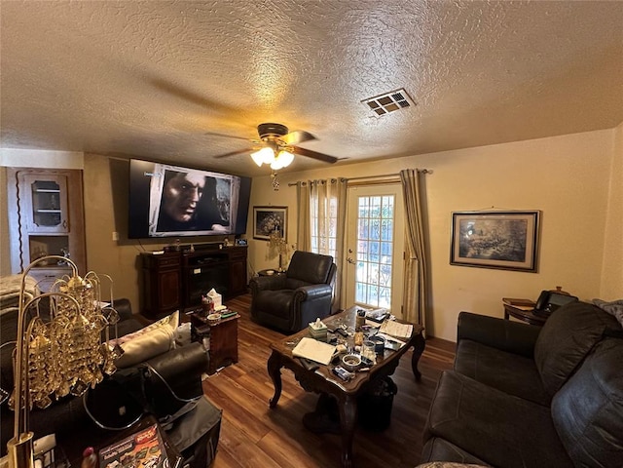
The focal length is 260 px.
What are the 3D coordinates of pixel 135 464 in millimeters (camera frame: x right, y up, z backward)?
(-667, -874, -975)

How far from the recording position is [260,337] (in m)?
3.22

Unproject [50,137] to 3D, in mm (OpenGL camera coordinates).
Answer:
(-2796, 1026, -2746)

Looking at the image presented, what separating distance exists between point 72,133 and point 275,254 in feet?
10.9

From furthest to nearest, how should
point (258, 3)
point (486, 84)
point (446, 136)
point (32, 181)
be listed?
1. point (32, 181)
2. point (446, 136)
3. point (486, 84)
4. point (258, 3)

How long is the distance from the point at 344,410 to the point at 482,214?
2.59 metres

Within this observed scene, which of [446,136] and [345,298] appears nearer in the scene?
[446,136]

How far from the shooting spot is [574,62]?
136cm

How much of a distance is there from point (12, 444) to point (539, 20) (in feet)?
7.68

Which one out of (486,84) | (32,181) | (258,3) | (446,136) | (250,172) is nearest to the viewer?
(258,3)

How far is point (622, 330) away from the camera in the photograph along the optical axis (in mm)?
1430

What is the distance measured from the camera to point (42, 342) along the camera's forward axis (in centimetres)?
76

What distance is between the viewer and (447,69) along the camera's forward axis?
1.44 meters

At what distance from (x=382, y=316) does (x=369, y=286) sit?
133 cm

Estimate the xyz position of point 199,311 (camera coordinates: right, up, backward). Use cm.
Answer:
(-124, -86, -284)

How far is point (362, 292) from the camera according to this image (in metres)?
3.94

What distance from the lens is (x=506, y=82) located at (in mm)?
1560

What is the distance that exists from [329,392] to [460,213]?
2.55 m

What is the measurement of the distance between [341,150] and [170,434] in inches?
118

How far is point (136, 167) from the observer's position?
3.41 metres

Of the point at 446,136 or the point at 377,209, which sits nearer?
the point at 446,136

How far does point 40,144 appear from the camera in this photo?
300cm
